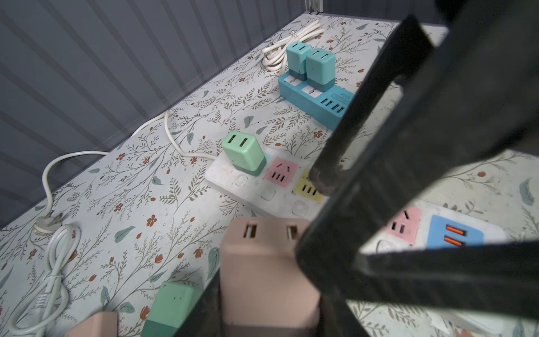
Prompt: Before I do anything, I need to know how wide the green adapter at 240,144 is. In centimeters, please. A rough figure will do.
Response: 6

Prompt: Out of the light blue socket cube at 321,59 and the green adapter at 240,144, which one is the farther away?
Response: light blue socket cube

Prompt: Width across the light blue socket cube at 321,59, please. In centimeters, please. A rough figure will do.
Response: 4

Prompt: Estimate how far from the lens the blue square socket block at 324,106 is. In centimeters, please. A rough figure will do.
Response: 28

